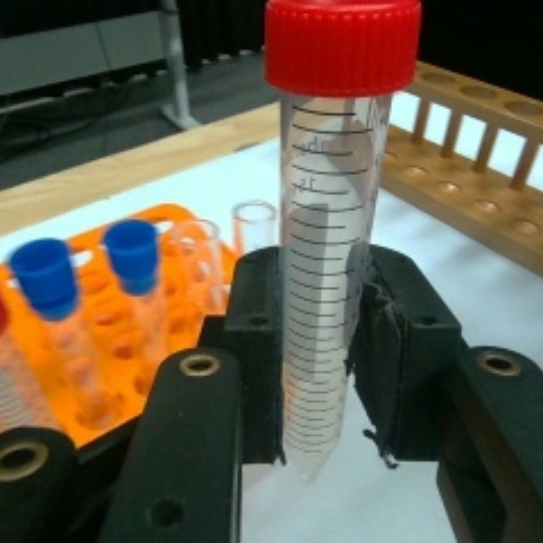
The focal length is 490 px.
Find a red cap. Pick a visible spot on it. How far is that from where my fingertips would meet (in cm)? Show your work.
Where the fingertips would meet: at (315, 305), depth: about 11.4 cm
Red cap: at (342, 41), depth: about 5.6 cm
Forward = object depth - fingertip depth = 5.6 - 11.4 = -5.8 cm
Right of the fingertips: about -0.2 cm
Down from the fingertips: about -3.4 cm
Straight-line distance = sqrt(forward^2 + right^2 + down^2) = sqrt((-5.8)^2 + (-0.2)^2 + (-3.4)^2) = 6.7 cm
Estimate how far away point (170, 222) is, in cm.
26.4
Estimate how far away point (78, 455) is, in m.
0.062
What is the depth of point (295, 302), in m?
0.083
